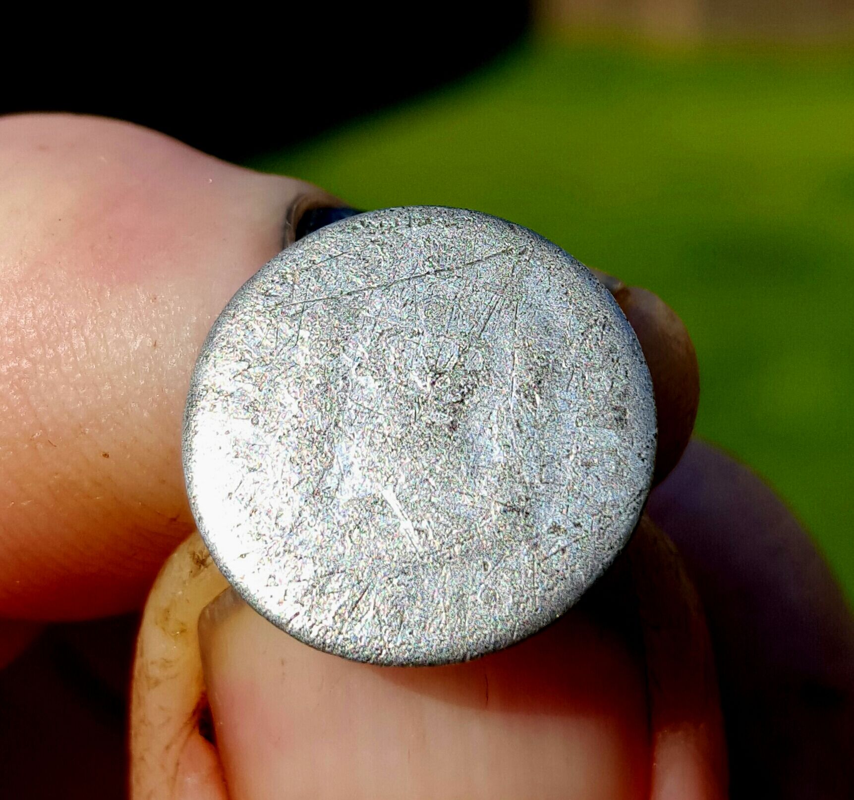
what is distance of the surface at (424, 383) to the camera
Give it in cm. 5.0
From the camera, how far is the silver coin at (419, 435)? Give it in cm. 5.0
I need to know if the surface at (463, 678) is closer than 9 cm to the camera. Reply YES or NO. YES
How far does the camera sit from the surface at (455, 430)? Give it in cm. 5.0
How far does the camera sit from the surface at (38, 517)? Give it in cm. 6.4
